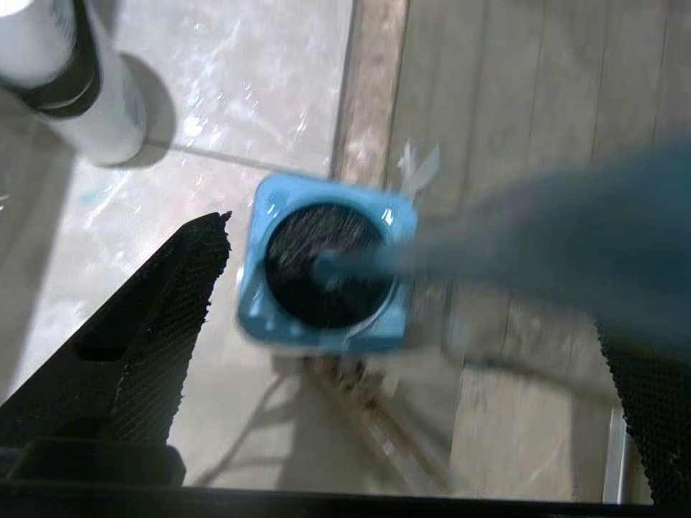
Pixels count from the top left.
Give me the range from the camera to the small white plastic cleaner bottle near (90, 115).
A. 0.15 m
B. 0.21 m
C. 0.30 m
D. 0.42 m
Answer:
C
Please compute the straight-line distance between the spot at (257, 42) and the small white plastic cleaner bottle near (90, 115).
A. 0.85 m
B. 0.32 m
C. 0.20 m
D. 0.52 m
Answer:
C
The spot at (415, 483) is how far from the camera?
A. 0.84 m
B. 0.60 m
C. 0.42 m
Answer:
C
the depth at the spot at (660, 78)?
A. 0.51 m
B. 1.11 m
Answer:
A
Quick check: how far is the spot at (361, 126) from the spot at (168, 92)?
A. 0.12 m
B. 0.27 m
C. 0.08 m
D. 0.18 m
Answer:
D
